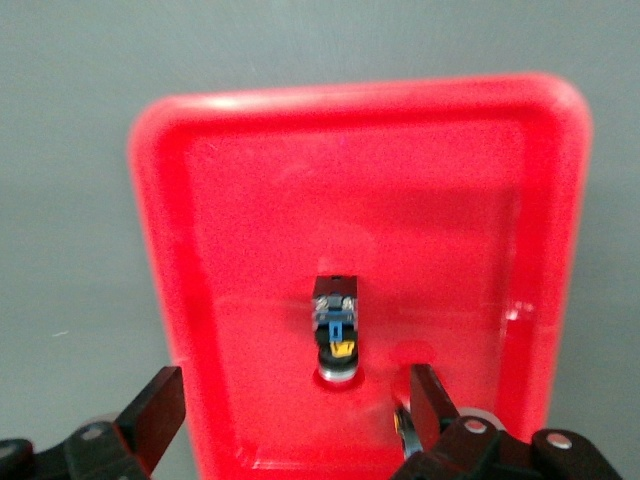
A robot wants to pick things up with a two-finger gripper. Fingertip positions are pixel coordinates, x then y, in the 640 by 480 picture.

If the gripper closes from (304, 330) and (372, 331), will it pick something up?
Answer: Yes

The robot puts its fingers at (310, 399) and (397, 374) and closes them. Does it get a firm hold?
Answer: No

